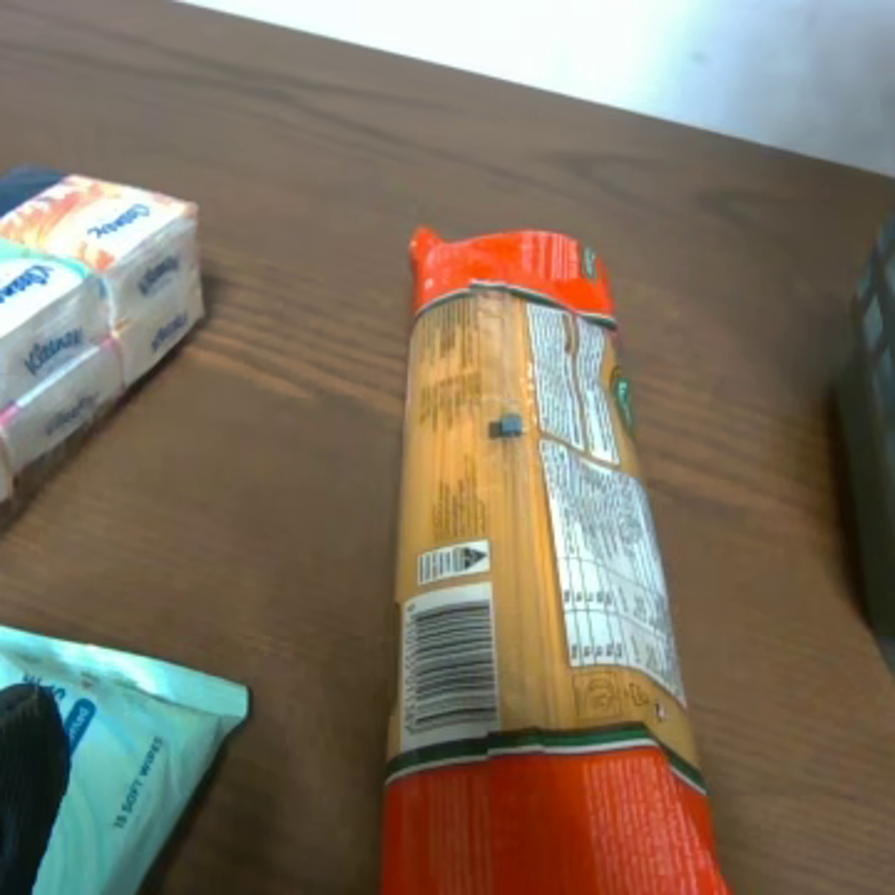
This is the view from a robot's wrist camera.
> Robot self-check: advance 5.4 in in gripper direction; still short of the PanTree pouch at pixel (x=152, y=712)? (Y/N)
N.
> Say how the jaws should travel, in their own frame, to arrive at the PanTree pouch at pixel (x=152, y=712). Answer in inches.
Shift 2.8 in to the left, 2.7 in down and 2.9 in forward.
